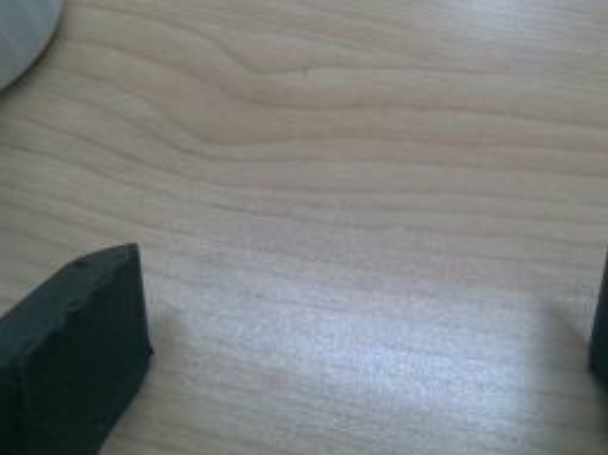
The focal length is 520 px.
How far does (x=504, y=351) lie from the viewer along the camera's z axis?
10.0cm

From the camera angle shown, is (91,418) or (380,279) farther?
(380,279)

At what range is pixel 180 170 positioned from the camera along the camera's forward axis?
0.405 ft

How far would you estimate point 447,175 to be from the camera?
12.0 centimetres

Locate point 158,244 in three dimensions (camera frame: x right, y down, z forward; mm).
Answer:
(-32, 4, 115)

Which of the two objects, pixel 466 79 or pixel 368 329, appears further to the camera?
pixel 466 79

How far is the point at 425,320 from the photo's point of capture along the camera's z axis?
0.104 metres

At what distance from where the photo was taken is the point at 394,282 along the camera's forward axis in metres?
0.108

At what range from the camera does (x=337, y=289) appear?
10.8 centimetres

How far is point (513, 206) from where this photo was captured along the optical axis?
0.115 metres

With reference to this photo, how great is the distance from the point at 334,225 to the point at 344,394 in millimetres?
37

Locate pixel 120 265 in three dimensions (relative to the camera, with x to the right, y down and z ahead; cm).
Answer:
(-2.8, 0.6, 8.0)

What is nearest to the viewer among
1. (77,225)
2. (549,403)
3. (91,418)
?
(91,418)

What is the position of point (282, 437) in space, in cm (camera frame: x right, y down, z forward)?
(-0.4, 3.9, 9.4)

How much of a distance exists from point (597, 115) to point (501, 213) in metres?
0.040

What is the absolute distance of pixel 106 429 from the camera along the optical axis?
75 millimetres

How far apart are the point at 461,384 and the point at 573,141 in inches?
2.64

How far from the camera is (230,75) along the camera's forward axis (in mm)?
137

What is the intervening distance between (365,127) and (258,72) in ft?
0.108

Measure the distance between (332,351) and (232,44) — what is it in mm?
89

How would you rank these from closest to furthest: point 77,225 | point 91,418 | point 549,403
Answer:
1. point 91,418
2. point 549,403
3. point 77,225

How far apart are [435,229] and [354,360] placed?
34 mm
